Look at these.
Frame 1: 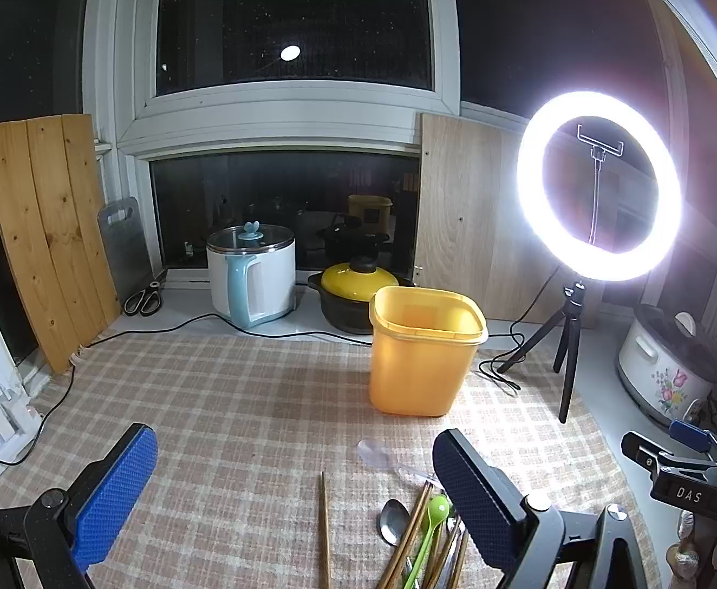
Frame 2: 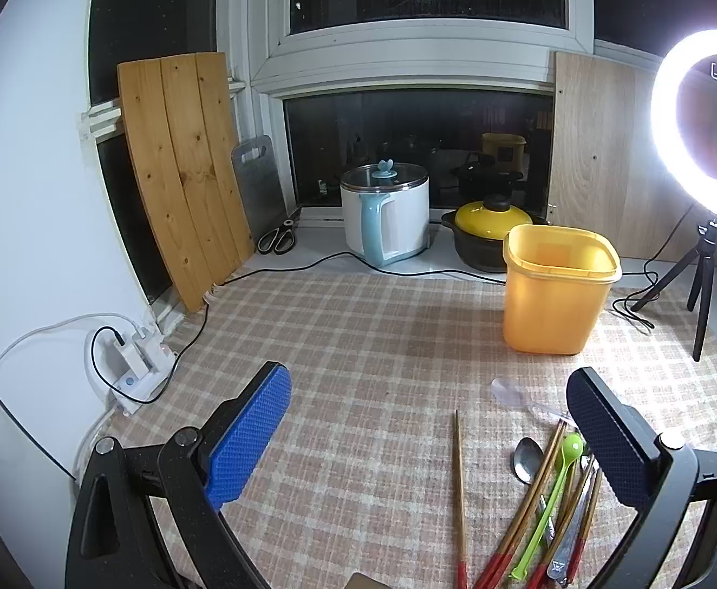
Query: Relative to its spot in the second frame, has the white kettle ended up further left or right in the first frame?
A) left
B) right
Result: A
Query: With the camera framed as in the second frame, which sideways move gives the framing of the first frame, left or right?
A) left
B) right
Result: B
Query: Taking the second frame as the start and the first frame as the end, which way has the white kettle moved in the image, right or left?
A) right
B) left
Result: B
